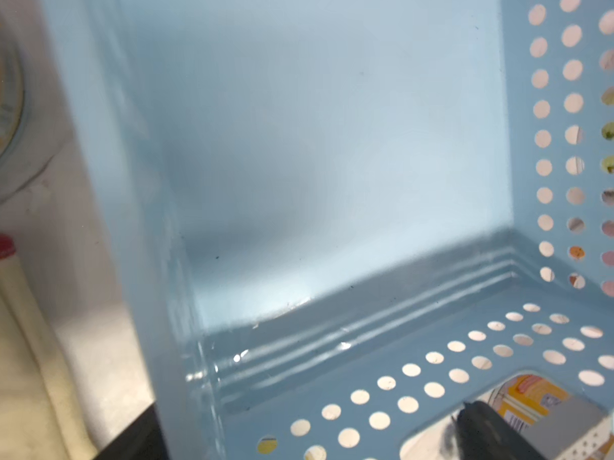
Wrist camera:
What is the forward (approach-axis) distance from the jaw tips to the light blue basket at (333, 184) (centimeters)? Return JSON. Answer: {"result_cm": 9.1}
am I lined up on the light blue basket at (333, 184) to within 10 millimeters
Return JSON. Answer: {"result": false}
